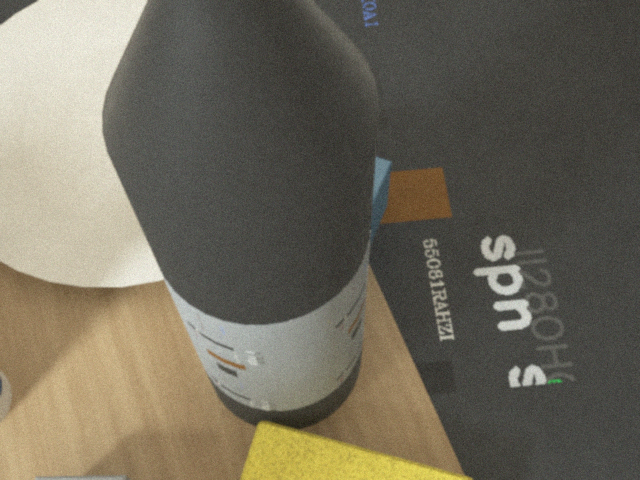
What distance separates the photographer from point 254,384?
37.4 cm

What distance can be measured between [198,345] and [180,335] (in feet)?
0.360

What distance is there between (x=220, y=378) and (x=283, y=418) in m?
0.050

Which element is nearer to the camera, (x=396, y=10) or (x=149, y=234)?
(x=149, y=234)

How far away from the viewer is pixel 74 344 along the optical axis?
1.544 feet

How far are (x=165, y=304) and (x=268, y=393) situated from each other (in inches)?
4.83

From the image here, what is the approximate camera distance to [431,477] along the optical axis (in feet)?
1.308

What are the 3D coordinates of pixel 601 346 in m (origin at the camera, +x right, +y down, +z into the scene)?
(0.160, 0.060, 0.464)

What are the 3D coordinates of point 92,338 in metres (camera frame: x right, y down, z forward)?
(-0.132, 0.057, 0.472)

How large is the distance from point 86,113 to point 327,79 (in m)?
0.351

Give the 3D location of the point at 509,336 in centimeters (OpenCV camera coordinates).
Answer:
(10.9, 5.5, 46.8)

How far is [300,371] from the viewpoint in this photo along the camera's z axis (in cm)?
36.2

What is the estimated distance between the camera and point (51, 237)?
491mm

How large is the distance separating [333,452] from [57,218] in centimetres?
22.7

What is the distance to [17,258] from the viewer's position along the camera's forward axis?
1.571ft

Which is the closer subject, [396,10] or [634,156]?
[634,156]

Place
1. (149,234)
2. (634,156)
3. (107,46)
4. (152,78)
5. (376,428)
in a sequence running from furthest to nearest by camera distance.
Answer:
(107,46)
(634,156)
(376,428)
(149,234)
(152,78)

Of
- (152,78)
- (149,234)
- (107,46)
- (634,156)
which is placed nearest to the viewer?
(152,78)

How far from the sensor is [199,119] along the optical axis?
220mm

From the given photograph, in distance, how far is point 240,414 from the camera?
437 mm

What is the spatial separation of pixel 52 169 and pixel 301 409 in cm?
23.5

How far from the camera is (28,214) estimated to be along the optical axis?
500 millimetres

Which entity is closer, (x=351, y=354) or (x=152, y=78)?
(x=152, y=78)
